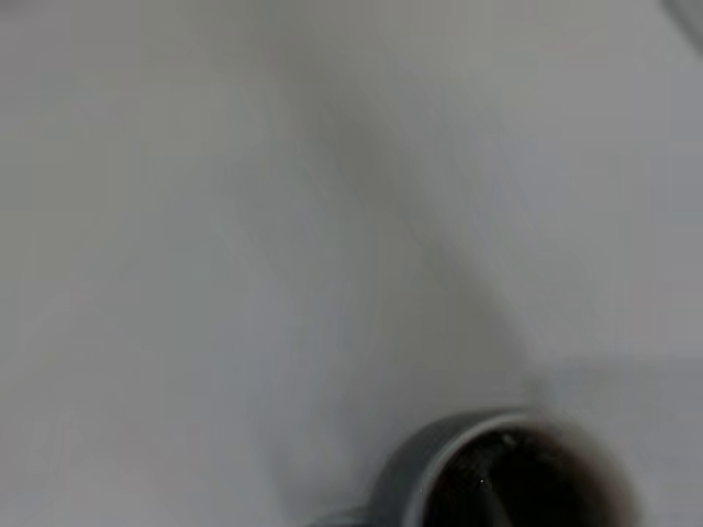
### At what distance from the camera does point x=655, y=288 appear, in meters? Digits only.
0.332

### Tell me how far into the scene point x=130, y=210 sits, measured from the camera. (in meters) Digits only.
0.315

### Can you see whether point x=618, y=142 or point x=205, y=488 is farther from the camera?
point x=618, y=142

